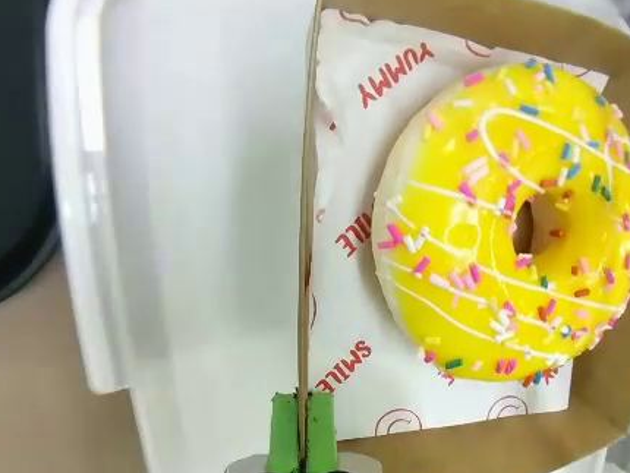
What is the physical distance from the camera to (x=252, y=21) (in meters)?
0.205

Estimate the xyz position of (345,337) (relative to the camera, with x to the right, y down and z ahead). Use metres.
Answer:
(0.008, 0.028, 0.142)

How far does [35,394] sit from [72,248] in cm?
7.9

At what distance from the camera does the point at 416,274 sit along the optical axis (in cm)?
11.6

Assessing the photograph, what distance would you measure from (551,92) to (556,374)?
0.100 m

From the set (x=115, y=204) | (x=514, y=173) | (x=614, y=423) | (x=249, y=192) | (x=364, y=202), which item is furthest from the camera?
(x=249, y=192)

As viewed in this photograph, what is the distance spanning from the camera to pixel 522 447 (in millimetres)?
152

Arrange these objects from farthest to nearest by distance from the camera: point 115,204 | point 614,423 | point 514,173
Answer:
point 115,204
point 614,423
point 514,173

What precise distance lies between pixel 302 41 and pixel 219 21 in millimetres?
36

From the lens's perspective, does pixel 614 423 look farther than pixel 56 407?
No

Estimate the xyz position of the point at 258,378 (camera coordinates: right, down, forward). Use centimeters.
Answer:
(-2.6, 6.4, 23.3)

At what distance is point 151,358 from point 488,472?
13.9 centimetres

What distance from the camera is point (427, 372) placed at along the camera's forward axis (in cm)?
15.1

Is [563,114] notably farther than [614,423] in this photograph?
No

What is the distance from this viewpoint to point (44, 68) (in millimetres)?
185

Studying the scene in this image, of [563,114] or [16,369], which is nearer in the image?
[563,114]

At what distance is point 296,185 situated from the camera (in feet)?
0.728

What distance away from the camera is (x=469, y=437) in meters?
0.154

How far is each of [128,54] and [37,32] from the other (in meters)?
0.041

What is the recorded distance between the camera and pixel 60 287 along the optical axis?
0.663ft

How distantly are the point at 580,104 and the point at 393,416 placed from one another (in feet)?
0.336

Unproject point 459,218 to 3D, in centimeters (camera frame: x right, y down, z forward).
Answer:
(3.1, -0.4, 11.1)

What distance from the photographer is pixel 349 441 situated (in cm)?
14.8
